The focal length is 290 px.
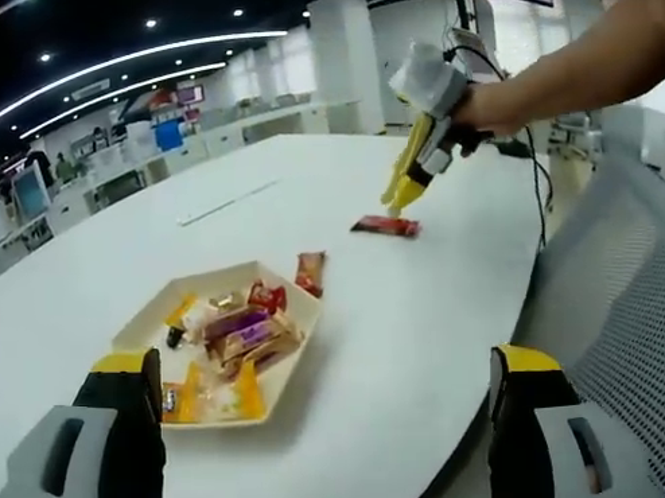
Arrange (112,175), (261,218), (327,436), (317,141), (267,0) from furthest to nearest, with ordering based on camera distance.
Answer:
(267,0), (112,175), (317,141), (261,218), (327,436)

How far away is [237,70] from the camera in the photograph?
5.162m

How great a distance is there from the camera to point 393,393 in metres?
0.196

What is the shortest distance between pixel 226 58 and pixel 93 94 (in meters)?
3.196

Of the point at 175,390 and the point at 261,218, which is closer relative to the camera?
the point at 175,390

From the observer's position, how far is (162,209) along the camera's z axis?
0.660 meters

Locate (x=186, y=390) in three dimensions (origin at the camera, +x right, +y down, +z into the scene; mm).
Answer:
(-118, 119, 191)

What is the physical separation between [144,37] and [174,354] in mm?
5392

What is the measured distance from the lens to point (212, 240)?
0.459 metres

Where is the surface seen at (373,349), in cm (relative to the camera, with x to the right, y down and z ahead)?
(3.6, 8.8, 23.6)

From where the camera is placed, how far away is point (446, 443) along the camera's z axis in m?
0.151

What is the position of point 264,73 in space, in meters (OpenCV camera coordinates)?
(-1.445, -3.786, 5.182)

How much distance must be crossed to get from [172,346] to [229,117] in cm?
433.7

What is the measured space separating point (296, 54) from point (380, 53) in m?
1.674

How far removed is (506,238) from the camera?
33.7cm

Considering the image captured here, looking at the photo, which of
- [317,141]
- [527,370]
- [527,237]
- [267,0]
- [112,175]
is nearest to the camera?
[527,370]

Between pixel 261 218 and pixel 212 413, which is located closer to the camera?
pixel 212 413

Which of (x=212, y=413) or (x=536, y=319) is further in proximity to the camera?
(x=536, y=319)

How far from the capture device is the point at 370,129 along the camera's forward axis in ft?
13.719

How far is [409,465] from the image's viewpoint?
0.143 m

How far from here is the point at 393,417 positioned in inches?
7.00

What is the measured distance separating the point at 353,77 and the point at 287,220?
13.354 feet
